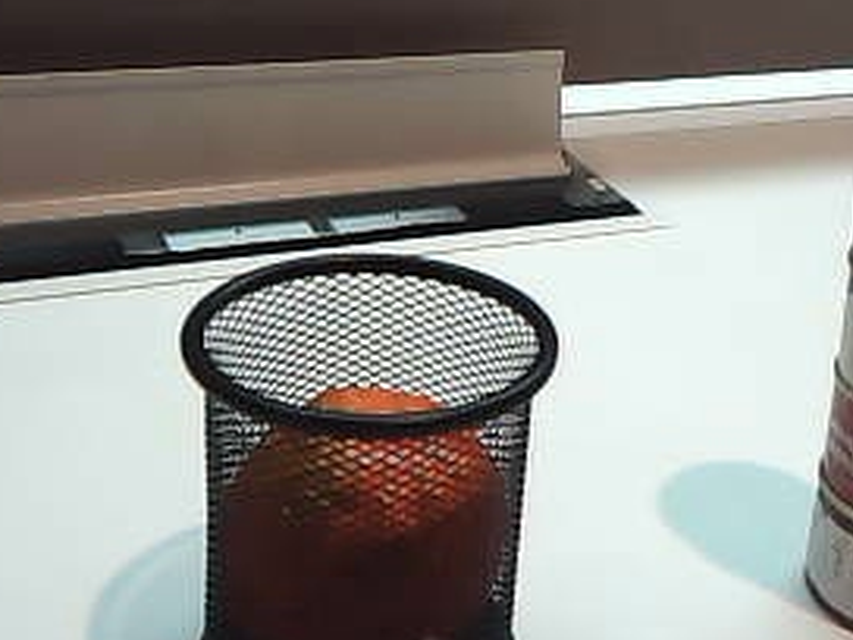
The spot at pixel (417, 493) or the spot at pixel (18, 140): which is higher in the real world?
the spot at pixel (417, 493)
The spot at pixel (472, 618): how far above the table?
30 mm
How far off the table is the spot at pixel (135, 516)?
0 mm
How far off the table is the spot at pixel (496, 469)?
71 mm
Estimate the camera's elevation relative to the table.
261 mm
